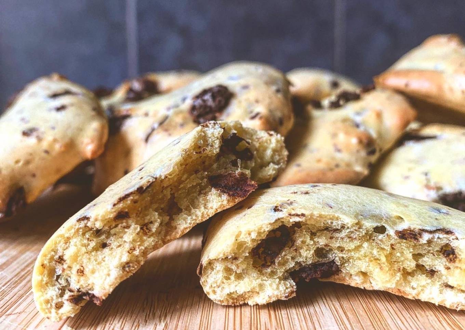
Operator: Do you think the chocolate chip at x=316, y=271 or the cookie at x=151, y=213 is bigger in real life? Answer in a sentence.
Robot: The cookie is bigger in reality.
Operator: Depth reading at the chocolate chip at x=316, y=271? Tell me briefly.
Robot: Somewhere near 6.0 inches.
Operator: Guess how far the cookie at x=151, y=213 is from the lens. Answer in a sentence.
Robot: That's 5.8 inches.
